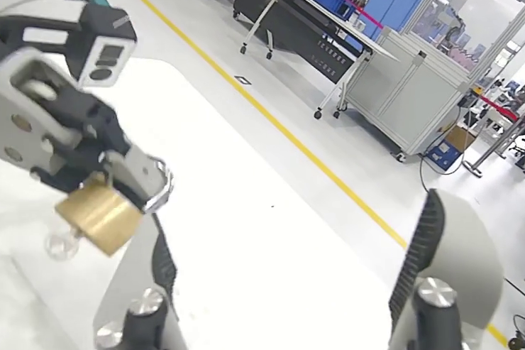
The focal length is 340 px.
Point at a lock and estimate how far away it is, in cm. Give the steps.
Pixel: (100, 219)
Edge pixels: (80, 236), (119, 193)
Apparent span = √((119 − 80)² + (236 − 193)²) = 58 px
True span ≈ 3.8 cm
Distance from the camera = focal length × true span / apparent span = 340 × 3.8 / 58 = 22.3 cm
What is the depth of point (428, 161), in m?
3.61
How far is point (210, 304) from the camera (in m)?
0.36
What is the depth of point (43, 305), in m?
0.29
